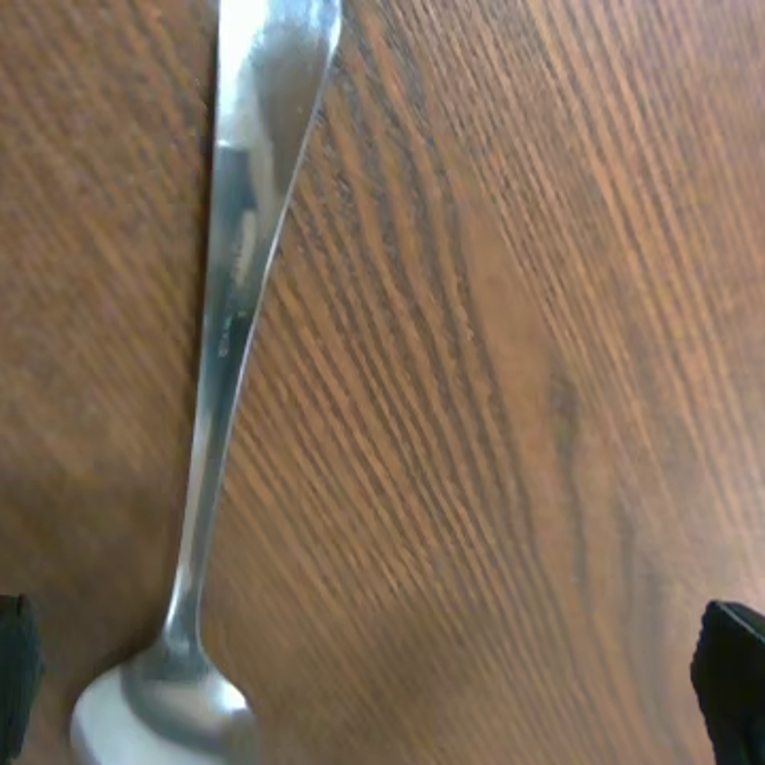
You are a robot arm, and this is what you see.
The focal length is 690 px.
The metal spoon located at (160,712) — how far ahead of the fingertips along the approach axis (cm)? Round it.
The metal spoon located at (160,712) is 4 cm ahead.
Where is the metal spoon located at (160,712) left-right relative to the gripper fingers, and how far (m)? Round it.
Maybe 0.05 m left.
